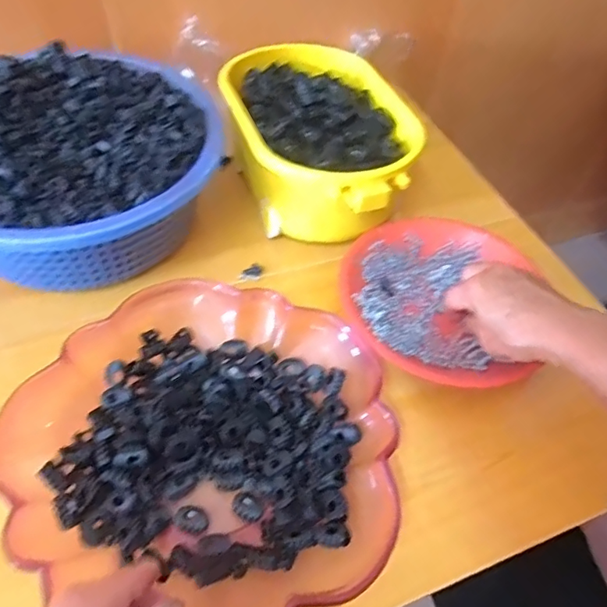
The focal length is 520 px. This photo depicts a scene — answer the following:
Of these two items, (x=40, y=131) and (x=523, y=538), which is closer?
(x=523, y=538)

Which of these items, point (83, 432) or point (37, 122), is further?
point (37, 122)

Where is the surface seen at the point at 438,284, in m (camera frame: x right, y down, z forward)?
(0.129, -0.018, 0.500)

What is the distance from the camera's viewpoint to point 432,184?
25.05 inches

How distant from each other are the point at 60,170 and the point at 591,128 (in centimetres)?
149.6

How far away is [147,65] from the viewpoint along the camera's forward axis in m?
0.536

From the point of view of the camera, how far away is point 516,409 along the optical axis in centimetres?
41.8

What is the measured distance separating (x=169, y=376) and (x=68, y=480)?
9.9 cm

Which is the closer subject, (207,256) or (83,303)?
(83,303)

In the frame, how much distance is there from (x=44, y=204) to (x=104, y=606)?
0.317 m

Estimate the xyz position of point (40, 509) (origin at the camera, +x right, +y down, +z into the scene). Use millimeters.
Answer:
(-156, 122, 312)

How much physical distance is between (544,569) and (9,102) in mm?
619

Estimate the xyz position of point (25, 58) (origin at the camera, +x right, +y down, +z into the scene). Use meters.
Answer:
(-0.276, -0.242, 0.519)

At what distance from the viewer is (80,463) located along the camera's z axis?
35.0cm

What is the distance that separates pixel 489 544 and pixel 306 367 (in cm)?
18.1

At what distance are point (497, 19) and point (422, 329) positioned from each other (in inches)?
53.98

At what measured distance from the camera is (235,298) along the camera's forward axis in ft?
1.365

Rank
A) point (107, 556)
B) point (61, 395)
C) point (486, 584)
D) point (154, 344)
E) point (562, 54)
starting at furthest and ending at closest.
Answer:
point (562, 54) → point (486, 584) → point (154, 344) → point (61, 395) → point (107, 556)

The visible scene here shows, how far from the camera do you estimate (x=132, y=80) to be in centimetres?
49.9

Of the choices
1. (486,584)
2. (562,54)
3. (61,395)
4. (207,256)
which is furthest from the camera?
(562,54)

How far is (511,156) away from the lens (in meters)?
1.746

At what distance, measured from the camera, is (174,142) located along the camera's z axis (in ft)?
1.494

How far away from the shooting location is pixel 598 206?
1.638 metres
